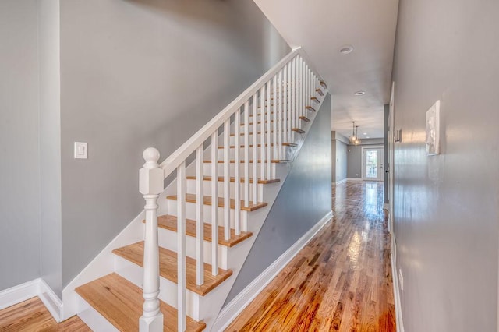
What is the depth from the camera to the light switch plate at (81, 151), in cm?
157.8
